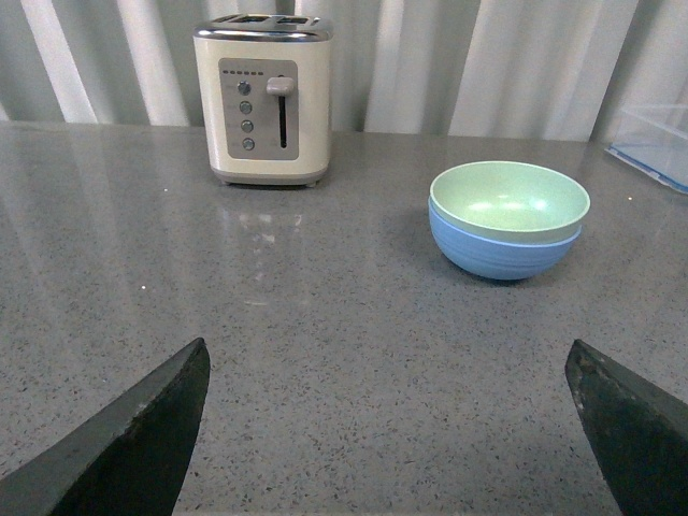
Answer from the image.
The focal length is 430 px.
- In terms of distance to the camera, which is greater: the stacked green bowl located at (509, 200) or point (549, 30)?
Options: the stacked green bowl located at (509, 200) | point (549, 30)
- point (549, 30)
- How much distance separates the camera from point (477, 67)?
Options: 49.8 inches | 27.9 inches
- 27.9 inches
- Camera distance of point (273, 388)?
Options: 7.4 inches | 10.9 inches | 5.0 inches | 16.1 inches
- 10.9 inches
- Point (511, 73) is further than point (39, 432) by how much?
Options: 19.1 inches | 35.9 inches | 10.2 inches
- 19.1 inches
